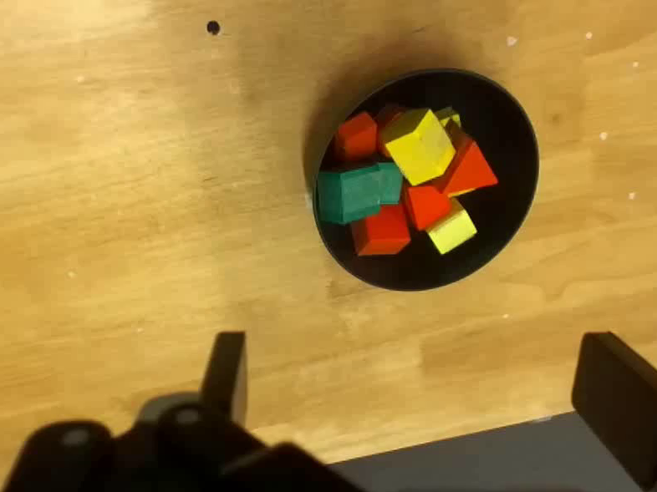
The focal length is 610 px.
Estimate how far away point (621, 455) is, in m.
0.139
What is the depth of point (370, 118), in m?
0.460
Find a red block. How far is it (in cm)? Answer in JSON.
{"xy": [383, 231], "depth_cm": 49.2}
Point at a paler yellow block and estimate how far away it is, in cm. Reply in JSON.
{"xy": [451, 229], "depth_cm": 48.9}
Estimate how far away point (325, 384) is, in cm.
61.3
